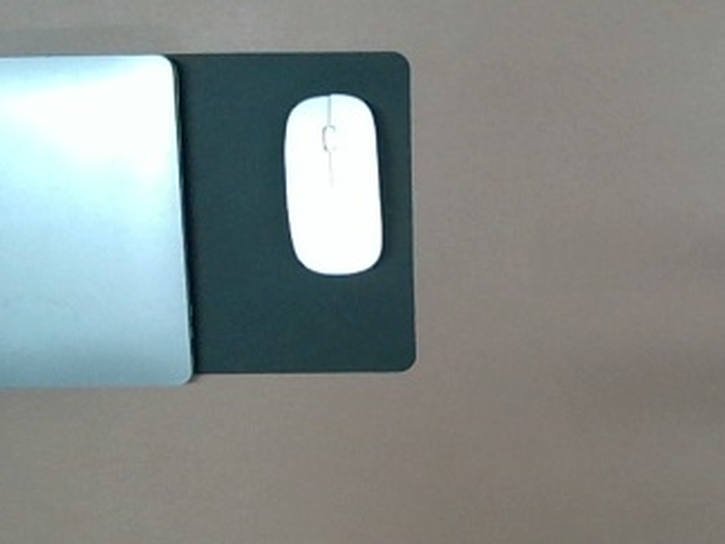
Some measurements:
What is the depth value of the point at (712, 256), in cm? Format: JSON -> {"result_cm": 54.6}
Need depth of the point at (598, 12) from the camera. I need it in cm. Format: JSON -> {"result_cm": 53.5}
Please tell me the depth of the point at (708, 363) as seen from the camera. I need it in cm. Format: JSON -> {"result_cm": 55.7}
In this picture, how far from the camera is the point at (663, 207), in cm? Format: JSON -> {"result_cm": 54.6}
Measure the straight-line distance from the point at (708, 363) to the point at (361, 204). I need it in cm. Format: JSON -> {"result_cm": 25.4}
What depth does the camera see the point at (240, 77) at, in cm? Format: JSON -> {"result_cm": 57.0}
